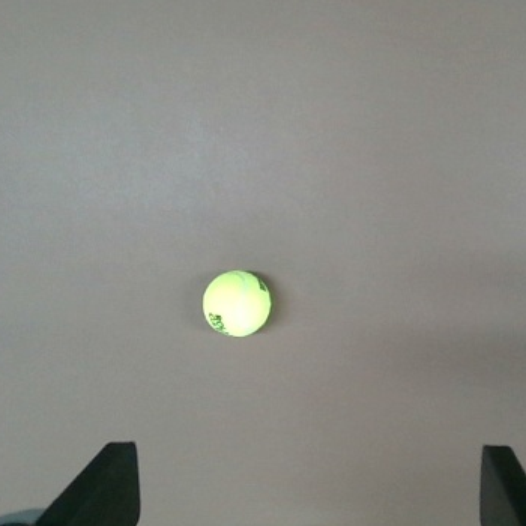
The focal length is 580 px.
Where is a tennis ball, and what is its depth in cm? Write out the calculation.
Pixel: (236, 296)
Opposite edges: (203, 303), (271, 303)
Apparent span = 271 - 203 = 68 px
Physical span ~ 6.8 cm
Distance from the camera = focal length * physical span / apparent span = 580 * 6.8 / 68 = 58.0 cm
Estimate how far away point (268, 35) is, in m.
0.611
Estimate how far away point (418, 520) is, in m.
0.659
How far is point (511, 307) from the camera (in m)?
0.637
